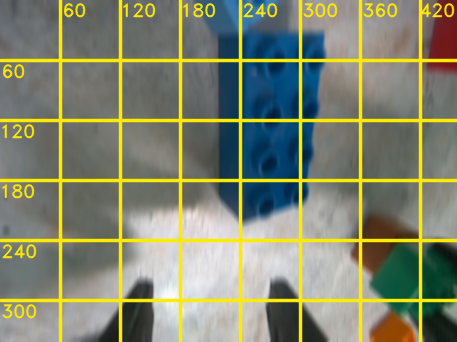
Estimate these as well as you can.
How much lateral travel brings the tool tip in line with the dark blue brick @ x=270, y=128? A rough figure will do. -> right by 2 cm
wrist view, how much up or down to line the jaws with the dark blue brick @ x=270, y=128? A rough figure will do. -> up by 5 cm
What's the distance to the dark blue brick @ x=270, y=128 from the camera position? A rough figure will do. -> 9 cm
